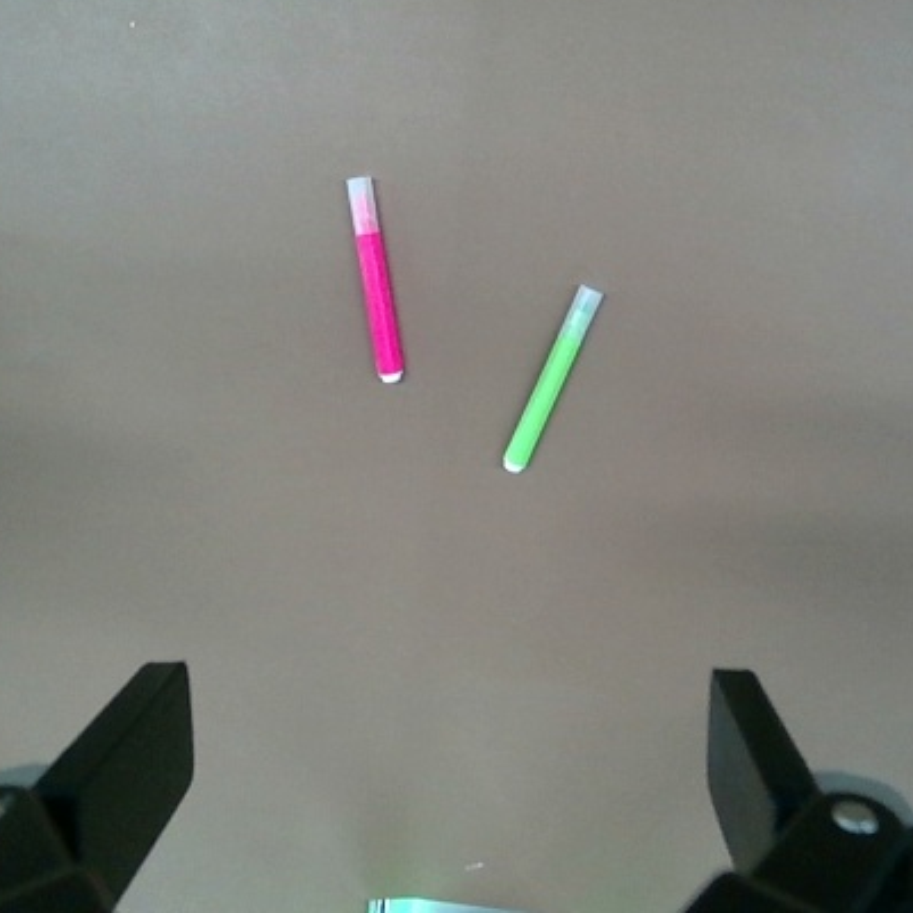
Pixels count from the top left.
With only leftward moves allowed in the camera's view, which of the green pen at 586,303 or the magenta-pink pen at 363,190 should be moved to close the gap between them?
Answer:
the green pen
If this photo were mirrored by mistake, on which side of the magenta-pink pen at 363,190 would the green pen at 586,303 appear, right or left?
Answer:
left
